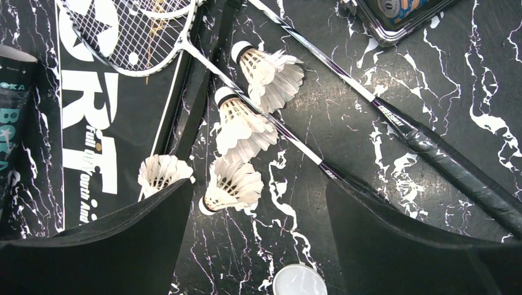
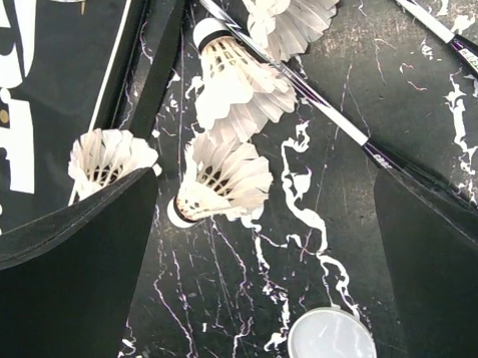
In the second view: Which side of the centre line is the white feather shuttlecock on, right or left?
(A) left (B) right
(A)

